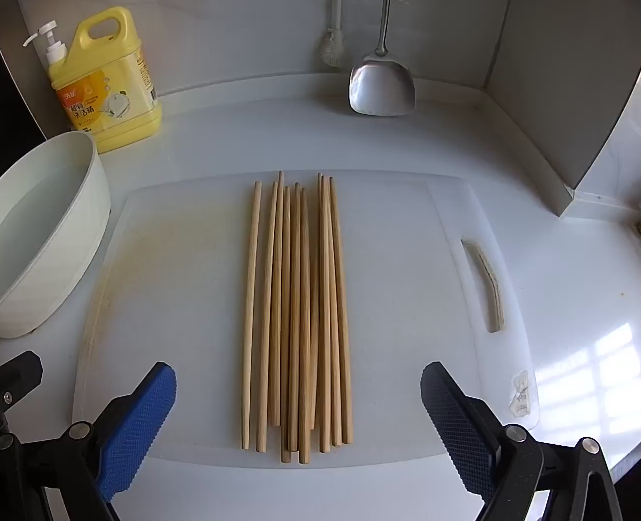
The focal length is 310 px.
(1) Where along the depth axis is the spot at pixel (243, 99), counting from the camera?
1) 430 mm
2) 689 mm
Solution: 1)
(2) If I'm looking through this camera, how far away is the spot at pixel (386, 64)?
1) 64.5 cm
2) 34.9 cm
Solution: 2)
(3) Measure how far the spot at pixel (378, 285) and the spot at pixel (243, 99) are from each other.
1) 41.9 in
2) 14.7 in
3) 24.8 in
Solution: 2)
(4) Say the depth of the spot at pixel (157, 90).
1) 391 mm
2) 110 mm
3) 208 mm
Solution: 1)
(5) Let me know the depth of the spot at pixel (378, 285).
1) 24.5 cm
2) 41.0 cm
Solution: 1)
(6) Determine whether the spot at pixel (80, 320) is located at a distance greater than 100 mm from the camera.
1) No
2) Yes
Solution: 2)
